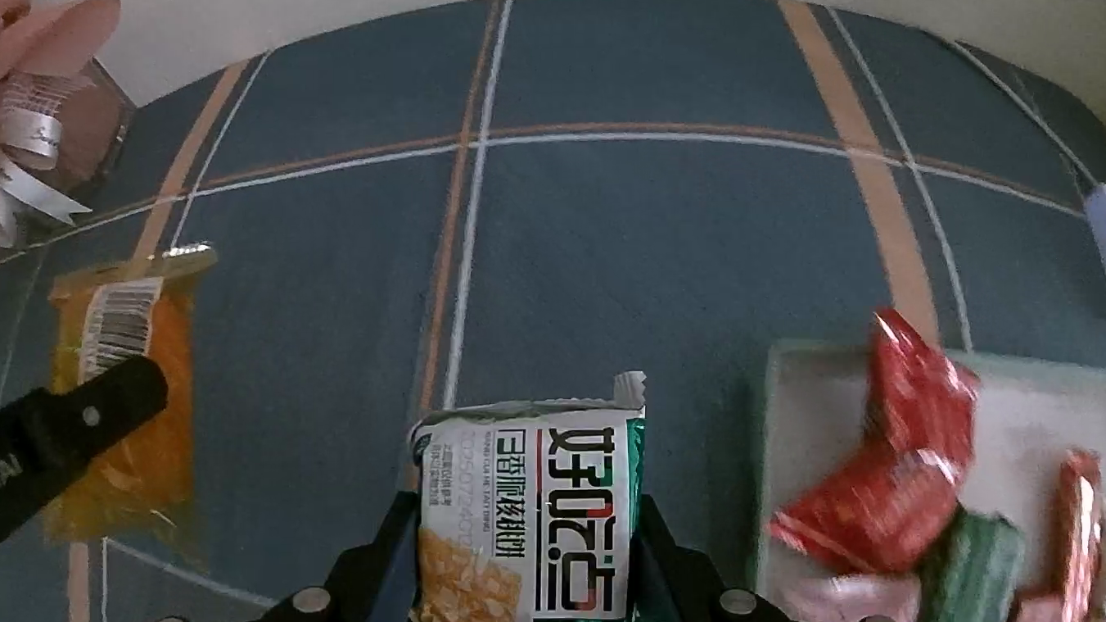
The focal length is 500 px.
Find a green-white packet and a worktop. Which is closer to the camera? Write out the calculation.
Green-white packet: at (534, 533), depth: about 10.1 cm
Worktop: at (674, 246), depth: about 20.1 cm
Depths: 10.1 < 20.1
Closer: green-white packet
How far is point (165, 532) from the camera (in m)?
0.197
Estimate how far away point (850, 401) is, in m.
0.164
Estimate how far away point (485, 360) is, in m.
0.198
